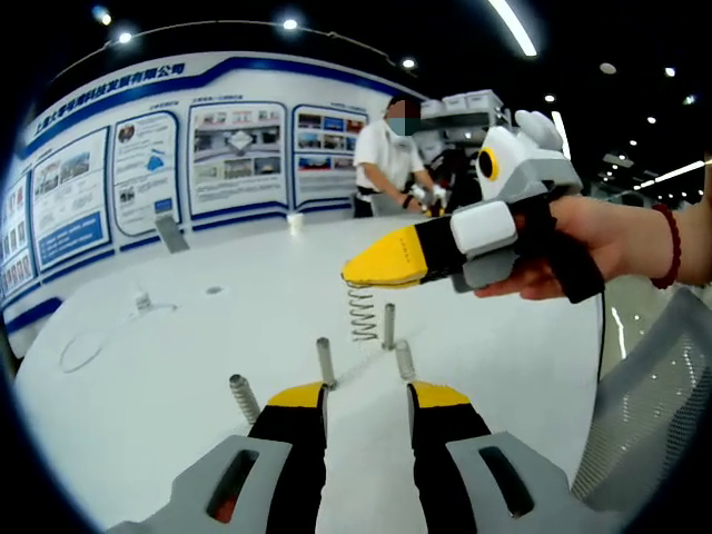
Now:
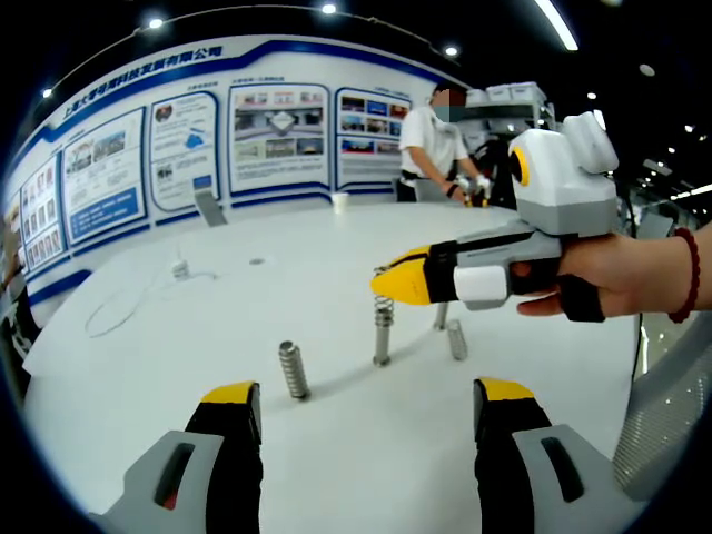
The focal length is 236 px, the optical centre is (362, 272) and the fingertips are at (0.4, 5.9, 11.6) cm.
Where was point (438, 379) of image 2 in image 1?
[386, 400]
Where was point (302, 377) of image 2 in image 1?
[254, 406]
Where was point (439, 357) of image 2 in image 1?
[388, 378]
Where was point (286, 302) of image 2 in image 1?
[241, 332]
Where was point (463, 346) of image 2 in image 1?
[411, 365]
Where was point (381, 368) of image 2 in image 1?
[329, 393]
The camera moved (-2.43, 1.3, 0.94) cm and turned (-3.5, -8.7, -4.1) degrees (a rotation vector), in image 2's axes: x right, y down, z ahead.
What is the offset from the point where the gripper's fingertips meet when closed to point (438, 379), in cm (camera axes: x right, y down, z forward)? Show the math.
In image 1: (386, 400)
Lens distortion: too large to triangulate
Depth by eye ≈ 18.9 cm
Right of the camera ≈ 6.9 cm
Down from the camera ≈ 9.6 cm
Offset = (right, down, depth) − fingertips = (6.9, 9.6, 18.9) − (0.4, 5.9, 11.6) = (6.5, 3.7, 7.3) cm
Between the fingers? no
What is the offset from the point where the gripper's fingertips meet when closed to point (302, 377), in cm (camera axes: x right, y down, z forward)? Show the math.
In image 1: (254, 406)
Lens distortion: too large to triangulate
Depth by eye ≈ 16.4 cm
Right of the camera ≈ -4.6 cm
Down from the camera ≈ 8.0 cm
Offset = (right, down, depth) − fingertips = (-4.6, 8.0, 16.4) − (0.4, 5.9, 11.6) = (-5.0, 2.1, 4.8) cm
Between the fingers? no
